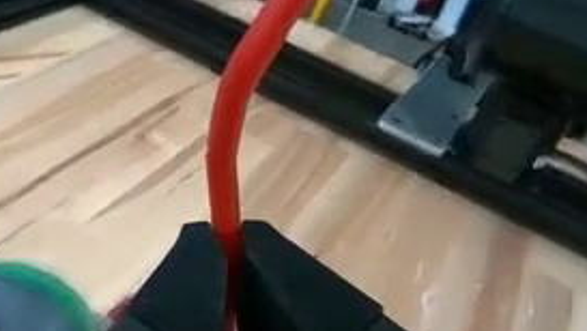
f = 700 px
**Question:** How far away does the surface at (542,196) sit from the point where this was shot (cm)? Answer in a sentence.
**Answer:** It's roughly 52.6 centimetres from the lens.

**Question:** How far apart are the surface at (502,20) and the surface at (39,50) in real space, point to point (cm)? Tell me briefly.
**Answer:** About 32.3 centimetres.

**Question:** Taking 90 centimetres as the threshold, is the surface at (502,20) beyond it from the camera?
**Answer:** no

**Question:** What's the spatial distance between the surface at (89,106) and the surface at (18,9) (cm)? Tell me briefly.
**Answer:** 12.9 centimetres

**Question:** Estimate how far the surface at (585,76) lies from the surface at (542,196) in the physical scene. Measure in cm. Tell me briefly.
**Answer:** roughly 10.2 centimetres

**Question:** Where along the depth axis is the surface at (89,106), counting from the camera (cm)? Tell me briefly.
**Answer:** About 46.6 centimetres from the camera.

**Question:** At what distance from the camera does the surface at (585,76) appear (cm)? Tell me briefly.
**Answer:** Somewhere near 45.7 centimetres.

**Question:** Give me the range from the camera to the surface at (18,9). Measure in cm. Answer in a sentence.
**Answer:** Its depth is about 52.4 centimetres.

